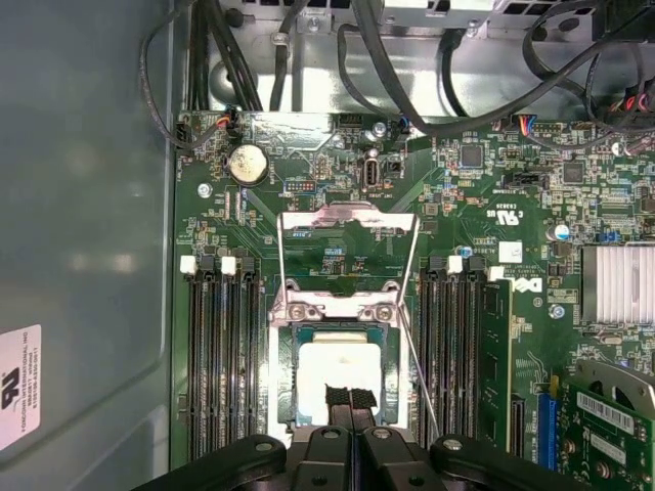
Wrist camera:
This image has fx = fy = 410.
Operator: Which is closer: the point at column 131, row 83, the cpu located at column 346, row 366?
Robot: point at column 131, row 83
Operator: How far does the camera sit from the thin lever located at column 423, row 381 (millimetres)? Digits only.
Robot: 223
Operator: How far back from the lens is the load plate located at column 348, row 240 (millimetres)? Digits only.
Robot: 226
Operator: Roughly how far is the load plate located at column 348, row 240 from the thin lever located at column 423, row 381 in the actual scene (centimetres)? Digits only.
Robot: 8.8
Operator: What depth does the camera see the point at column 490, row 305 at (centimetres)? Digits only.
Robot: 21.1
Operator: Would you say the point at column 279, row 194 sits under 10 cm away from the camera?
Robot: Nope.
